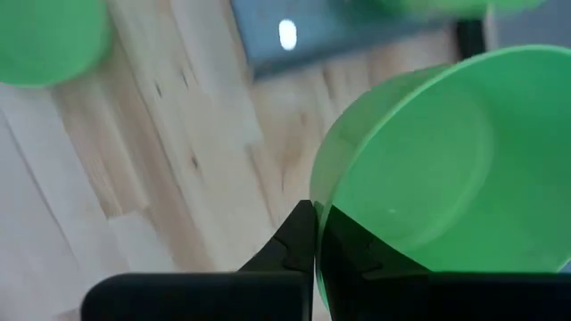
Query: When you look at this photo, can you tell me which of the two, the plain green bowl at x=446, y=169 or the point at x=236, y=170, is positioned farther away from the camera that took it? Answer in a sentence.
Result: Of the plain green bowl at x=446, y=169 and the point at x=236, y=170, the one sitting further away is the point at x=236, y=170.
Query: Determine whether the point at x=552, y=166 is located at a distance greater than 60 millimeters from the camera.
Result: yep
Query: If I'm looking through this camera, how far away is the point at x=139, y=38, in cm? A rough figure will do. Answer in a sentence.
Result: The range from the camera to the point at x=139, y=38 is 27 centimeters.
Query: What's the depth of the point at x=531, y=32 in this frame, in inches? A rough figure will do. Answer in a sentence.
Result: The point at x=531, y=32 is at a depth of 12 inches.
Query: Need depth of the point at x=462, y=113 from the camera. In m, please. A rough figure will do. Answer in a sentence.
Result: The distance between the lens and the point at x=462, y=113 is 0.13 meters.
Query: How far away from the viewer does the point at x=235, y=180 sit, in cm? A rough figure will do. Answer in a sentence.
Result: The camera is separated from the point at x=235, y=180 by 30 centimeters.
